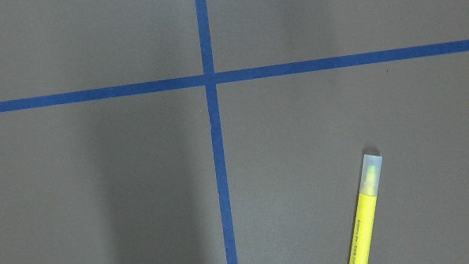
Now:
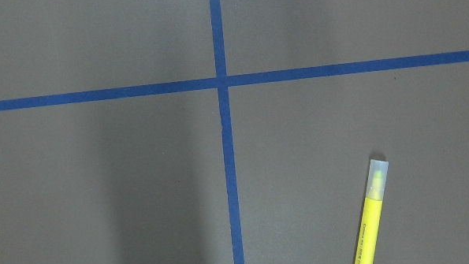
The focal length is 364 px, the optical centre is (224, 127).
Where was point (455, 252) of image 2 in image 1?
[452, 247]
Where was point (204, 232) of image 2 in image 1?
[196, 232]
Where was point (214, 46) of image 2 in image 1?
[201, 43]
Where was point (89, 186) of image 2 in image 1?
[79, 188]
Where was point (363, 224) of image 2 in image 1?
[358, 221]
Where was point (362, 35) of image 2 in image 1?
[352, 27]
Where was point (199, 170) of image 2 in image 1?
[189, 170]
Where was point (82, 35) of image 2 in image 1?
[66, 34]
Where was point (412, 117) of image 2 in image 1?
[406, 110]
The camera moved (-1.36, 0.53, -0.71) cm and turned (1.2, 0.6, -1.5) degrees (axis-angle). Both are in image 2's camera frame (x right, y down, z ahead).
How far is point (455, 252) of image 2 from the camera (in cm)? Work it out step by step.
Same point in image 1: (452, 247)
Lens distortion: small
With the camera's turn undone = (452, 247) rotated by (-1.2, -0.6, 1.5) degrees = (445, 261)
Parallax in x = 445 − 455 = -10 px
Pixels from centre = 445 − 224 = 221 px
Depth = (focal length × move right − pixels from centre × move ahead) / parallax = (364 × (-1.36) − 221 × (-0.71)) / (-10) = (-495.04 − (-156.91)) / (-10) = -338.13 / (-10) = 33.8 cm
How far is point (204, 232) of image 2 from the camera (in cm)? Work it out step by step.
Same point in image 1: (196, 232)
Lens distortion: small
With the camera's turn undone = (196, 232) rotated by (-1.2, -0.6, 1.5) degrees = (189, 240)
Parallax in x = 189 − 204 = -15 px
Pixels from centre = 189 − 224 = -35 px
Depth = (focal length × move right − pixels from centre × move ahead) / parallax = (364 × (-1.36) − (-35) × (-0.71)) / (-15) = (-495.04 − 24.85) / (-15) = -519.89 / (-15) = 34.7 cm
